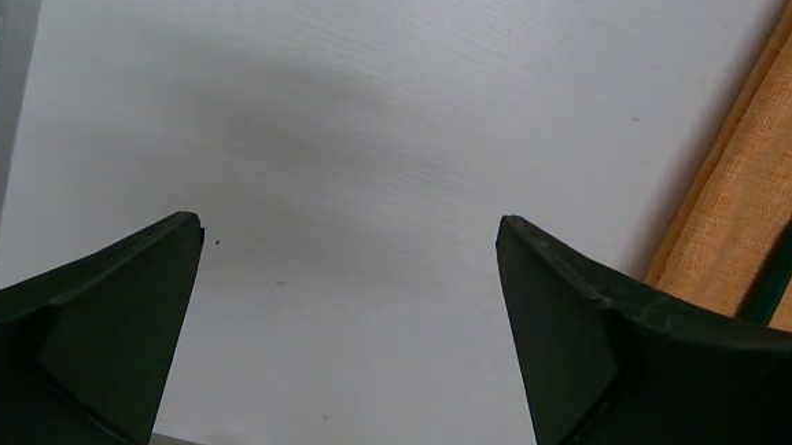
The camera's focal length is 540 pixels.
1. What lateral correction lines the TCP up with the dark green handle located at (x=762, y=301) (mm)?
244 mm right
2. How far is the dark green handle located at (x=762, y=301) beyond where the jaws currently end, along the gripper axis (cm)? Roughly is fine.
approximately 6 cm
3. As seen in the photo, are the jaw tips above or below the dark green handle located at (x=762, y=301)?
above
